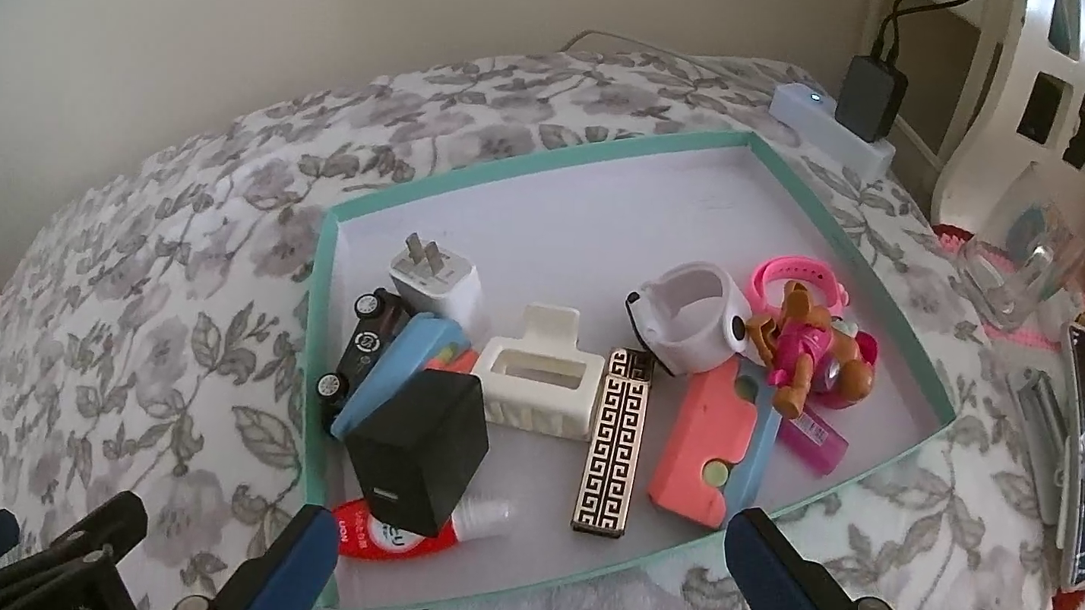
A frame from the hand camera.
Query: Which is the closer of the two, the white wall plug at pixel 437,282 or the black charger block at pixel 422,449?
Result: black charger block
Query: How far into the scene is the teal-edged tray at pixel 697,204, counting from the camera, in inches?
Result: 10.6
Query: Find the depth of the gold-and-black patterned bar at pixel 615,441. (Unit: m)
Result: 0.182
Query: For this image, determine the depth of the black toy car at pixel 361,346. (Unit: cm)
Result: 19.9
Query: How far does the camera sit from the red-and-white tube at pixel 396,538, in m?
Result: 0.168
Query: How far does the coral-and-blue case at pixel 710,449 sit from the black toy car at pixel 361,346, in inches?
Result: 6.0
